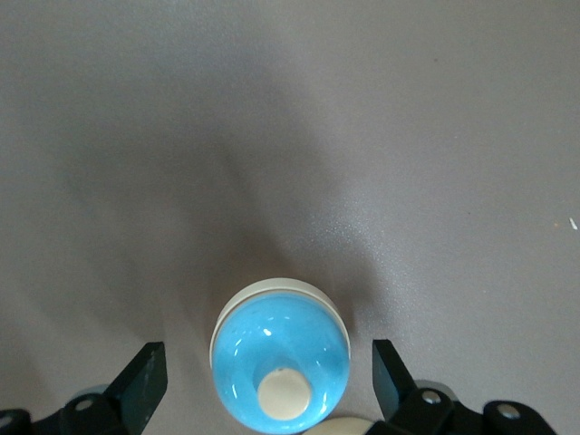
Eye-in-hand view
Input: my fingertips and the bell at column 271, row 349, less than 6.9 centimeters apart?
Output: yes
